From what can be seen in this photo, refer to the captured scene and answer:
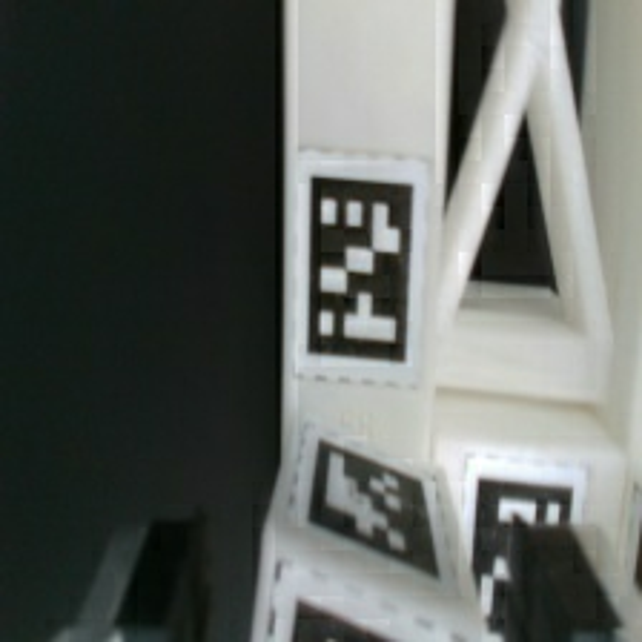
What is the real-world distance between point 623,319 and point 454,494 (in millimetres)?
47

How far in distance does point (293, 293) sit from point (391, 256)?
0.067 ft

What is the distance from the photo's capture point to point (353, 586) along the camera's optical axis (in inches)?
2.54

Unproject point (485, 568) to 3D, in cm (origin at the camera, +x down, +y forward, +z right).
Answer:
(2.9, 9.3, 3.3)

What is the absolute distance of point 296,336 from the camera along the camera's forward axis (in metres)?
0.09

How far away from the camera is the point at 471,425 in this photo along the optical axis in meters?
0.10

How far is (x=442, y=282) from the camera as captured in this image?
0.10 m

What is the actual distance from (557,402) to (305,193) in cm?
6.7

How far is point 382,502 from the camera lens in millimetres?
75

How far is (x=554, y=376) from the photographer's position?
0.351ft

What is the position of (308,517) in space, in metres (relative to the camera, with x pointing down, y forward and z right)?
(0.017, 0.067, -0.003)

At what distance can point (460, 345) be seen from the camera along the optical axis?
106 millimetres

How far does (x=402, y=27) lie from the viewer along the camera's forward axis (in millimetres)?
87

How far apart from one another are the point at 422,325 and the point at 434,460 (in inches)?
0.67

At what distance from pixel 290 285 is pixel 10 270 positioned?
0.480 feet

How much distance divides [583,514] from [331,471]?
0.05 m

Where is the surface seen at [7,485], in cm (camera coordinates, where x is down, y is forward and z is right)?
(4.0, 19.1, -13.4)

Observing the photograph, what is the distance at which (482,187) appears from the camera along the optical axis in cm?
10.3
